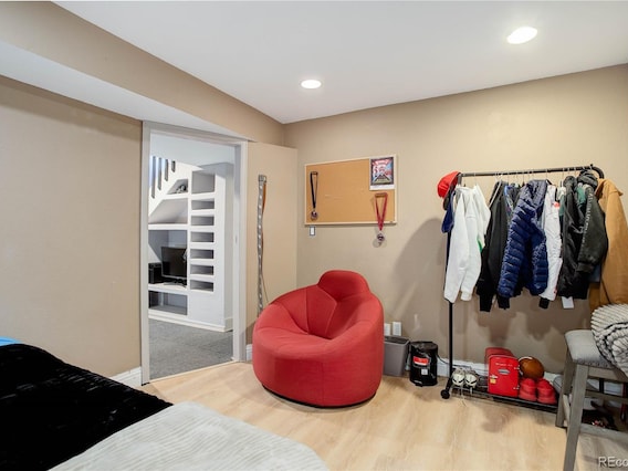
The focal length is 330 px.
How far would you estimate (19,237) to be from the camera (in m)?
2.02

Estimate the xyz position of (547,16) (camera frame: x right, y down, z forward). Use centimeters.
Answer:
(132, -123, 185)

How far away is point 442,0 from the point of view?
1.74 m

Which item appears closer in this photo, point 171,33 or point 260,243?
point 171,33

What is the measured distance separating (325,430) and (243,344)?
145cm

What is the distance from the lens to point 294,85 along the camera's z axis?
2770mm

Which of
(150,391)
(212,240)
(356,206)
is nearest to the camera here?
(150,391)

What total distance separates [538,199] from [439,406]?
160cm

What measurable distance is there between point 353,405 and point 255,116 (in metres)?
2.72

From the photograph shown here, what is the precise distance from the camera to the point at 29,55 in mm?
1712

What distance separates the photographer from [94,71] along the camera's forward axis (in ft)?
6.40

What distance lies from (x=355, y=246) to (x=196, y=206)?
8.90 feet

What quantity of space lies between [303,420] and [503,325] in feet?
5.83

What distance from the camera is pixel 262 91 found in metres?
2.87

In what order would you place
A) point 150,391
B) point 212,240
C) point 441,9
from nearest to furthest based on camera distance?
point 441,9
point 150,391
point 212,240

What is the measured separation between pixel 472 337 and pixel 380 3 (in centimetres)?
257

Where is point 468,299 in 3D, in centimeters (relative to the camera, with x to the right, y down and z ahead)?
(109, 45, 234)

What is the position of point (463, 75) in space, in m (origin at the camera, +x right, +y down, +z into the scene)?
(1.15, -1.23, 2.53)

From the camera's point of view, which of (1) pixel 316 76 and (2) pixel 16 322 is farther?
(1) pixel 316 76

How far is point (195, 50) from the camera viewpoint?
2228 millimetres

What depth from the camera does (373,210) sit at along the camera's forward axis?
3.24 m

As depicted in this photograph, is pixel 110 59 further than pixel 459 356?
No

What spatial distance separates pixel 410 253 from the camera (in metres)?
3.09
